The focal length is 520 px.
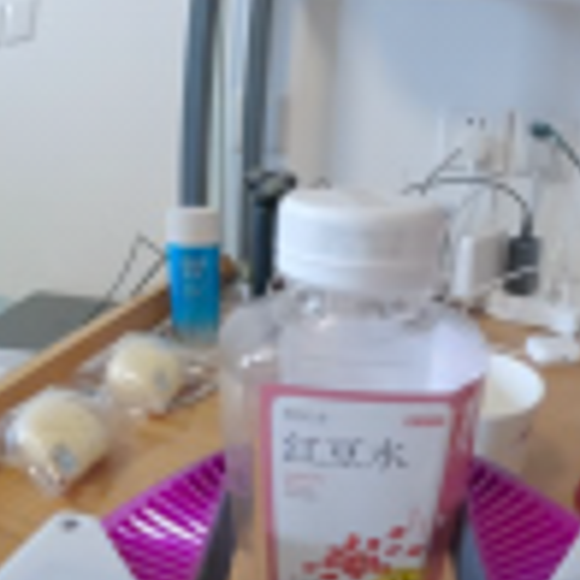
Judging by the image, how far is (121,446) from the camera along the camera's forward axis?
1.062 feet

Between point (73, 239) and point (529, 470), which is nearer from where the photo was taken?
point (529, 470)

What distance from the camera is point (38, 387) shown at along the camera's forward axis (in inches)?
12.91

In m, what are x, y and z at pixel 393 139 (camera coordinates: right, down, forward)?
(0.129, -0.190, 0.626)

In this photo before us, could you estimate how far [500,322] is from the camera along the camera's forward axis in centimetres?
53.8

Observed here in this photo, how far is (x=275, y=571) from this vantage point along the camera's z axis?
0.12 meters

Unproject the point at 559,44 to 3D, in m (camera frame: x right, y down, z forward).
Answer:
(0.334, -0.305, 0.532)

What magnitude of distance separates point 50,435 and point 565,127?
2.073 ft

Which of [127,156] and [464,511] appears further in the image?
[127,156]

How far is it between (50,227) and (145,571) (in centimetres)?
84.6

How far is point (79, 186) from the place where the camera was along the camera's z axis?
0.79 meters

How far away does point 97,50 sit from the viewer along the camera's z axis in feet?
2.35

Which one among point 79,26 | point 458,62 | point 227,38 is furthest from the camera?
point 79,26

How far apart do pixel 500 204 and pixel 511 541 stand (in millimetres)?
564

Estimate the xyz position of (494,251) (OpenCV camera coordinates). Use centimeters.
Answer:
(22.0, -4.0, 52.8)

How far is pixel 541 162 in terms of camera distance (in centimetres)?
57.8

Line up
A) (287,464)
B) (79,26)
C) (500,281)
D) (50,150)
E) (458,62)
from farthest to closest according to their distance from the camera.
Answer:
(50,150)
(79,26)
(458,62)
(500,281)
(287,464)

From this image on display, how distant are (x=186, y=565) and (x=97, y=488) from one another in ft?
0.71

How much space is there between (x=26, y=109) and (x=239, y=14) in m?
0.43

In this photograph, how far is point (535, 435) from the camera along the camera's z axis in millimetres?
335

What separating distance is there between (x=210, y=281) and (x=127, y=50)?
46.9 centimetres

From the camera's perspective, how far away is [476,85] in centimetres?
57.7

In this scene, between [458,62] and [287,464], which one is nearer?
[287,464]
